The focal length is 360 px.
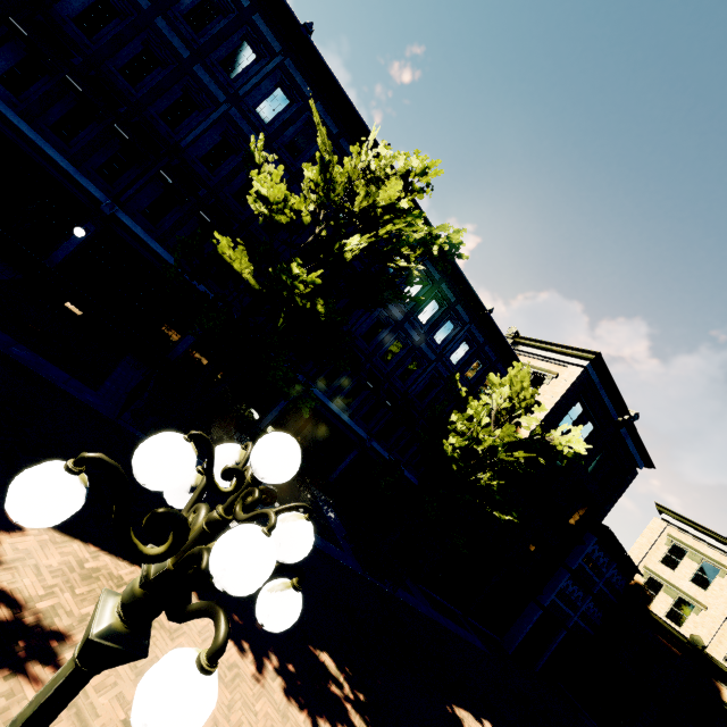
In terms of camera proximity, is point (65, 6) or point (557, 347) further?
point (557, 347)

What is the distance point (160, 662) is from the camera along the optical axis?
115 cm

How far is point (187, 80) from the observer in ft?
43.2

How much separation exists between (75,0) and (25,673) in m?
17.8

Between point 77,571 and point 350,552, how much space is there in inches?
427

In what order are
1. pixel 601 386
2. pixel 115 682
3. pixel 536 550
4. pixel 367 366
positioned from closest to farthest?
1. pixel 115 682
2. pixel 367 366
3. pixel 601 386
4. pixel 536 550

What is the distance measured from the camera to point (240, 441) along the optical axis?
14.9 metres

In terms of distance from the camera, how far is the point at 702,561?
82.5 feet

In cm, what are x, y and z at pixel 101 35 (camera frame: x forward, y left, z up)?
(1205, 868, 1087)

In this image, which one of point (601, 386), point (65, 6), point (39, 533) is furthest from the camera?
point (601, 386)

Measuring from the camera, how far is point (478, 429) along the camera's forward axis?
1388 centimetres

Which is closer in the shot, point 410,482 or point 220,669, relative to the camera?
point 220,669

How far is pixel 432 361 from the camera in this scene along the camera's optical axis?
20.4m

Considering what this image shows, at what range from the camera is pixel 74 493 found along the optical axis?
141cm

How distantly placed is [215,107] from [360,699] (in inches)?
733

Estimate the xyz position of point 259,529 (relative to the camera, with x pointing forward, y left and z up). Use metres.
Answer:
(1.42, 0.41, -0.65)

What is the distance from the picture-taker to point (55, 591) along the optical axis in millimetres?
4578

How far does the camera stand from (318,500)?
17.0m

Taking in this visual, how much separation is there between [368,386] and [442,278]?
23.2 feet

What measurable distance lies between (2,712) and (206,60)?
57.9ft

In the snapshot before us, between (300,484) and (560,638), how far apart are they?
21.6 meters

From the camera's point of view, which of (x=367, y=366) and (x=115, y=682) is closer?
(x=115, y=682)

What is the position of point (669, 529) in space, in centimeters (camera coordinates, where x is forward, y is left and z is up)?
(2733, -2302, -1251)
